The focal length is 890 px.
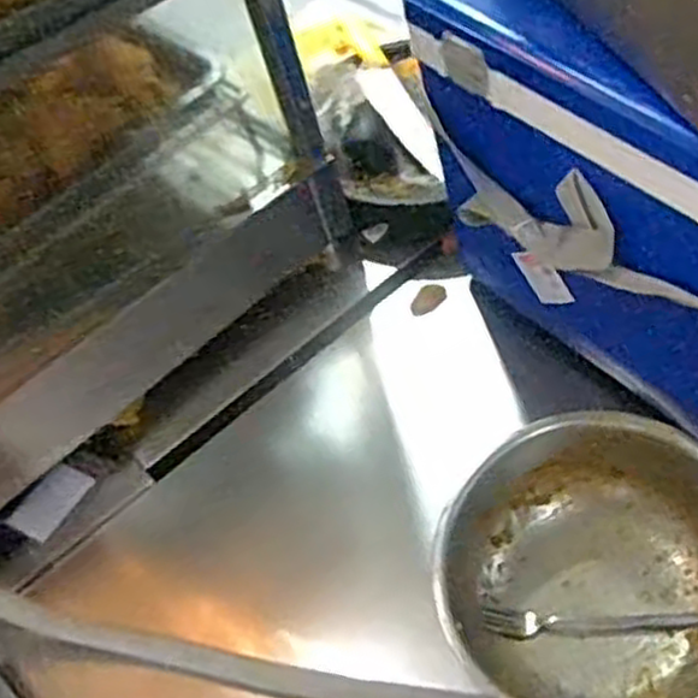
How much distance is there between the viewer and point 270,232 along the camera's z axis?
1039 millimetres

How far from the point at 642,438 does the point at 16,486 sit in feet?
1.969

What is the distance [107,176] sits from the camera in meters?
0.968

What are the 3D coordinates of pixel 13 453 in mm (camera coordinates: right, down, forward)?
(-314, 101, 933)

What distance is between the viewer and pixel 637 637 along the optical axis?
2.475 ft

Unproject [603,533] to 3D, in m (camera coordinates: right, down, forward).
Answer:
(0.243, 0.176, 0.812)

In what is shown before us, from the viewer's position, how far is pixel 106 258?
98.2 centimetres

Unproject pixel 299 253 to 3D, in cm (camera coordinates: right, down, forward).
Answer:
(-5.1, -11.1, 105.4)

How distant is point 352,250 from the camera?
42.58 inches

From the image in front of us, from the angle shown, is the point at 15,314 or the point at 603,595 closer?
the point at 603,595

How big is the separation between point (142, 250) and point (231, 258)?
0.092 meters

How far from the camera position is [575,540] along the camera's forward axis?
81.6cm

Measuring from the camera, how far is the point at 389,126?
3.692 ft

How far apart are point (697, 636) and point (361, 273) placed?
559mm

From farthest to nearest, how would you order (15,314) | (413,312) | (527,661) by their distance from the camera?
(413,312) → (15,314) → (527,661)

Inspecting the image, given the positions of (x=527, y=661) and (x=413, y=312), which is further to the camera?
(x=413, y=312)

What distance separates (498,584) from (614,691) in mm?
139

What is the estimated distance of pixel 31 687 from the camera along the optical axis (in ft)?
2.746

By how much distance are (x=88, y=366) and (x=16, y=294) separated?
97mm

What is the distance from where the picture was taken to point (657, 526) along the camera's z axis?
2.608ft

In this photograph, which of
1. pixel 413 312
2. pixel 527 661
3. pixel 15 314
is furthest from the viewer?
pixel 413 312

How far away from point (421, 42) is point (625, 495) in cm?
44.9

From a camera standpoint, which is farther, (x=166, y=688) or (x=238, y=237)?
(x=238, y=237)
